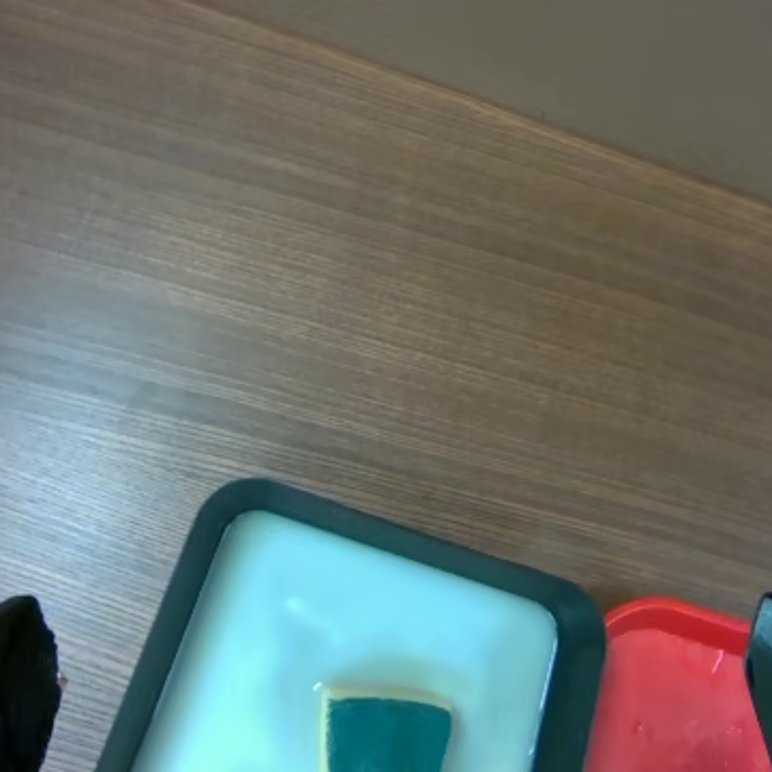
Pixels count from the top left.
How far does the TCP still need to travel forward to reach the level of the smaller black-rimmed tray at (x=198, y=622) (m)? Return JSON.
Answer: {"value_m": 0.168}
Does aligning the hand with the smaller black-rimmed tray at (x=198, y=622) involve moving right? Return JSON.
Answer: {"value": false}
